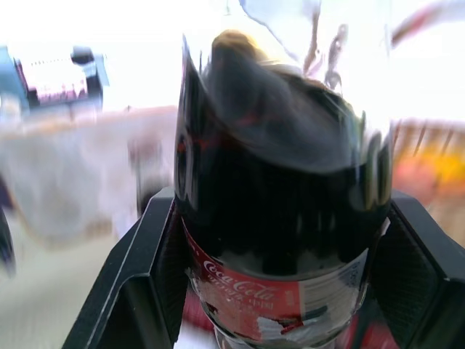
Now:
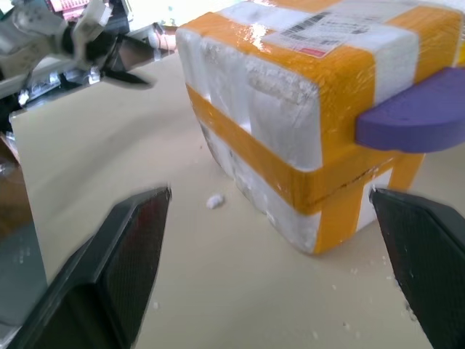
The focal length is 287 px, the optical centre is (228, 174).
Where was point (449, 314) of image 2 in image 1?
on the gripper
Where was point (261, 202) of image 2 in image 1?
out of view
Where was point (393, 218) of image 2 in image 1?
on the gripper
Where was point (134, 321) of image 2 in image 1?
on the gripper
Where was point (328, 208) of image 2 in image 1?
out of view
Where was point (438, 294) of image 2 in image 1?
on the gripper
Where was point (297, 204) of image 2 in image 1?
out of view
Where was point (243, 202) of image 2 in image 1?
out of view
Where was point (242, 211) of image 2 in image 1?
out of view
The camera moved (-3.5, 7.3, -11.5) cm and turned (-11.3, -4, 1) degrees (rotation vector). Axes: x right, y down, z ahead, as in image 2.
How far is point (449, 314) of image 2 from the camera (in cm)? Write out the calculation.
In image 1: it moves with the camera, so can't triangulate
Depth: about 6.4 cm
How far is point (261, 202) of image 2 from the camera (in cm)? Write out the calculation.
In image 1: out of view, so can't triangulate
Depth: about 32.3 cm
